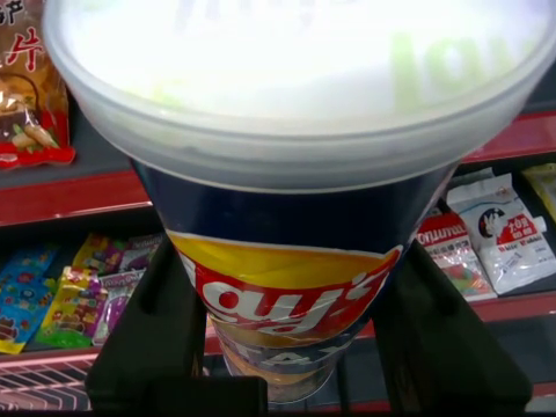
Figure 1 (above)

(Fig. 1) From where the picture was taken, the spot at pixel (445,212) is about 778 millimetres away.
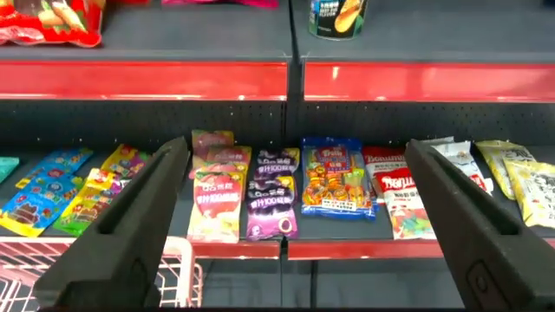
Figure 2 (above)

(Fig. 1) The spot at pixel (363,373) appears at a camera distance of 990 millimetres.
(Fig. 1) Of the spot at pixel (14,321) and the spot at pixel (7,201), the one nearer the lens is the spot at pixel (7,201).
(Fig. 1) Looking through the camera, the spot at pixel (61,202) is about 379 millimetres away.
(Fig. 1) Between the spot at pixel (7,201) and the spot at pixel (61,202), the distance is 60 millimetres.
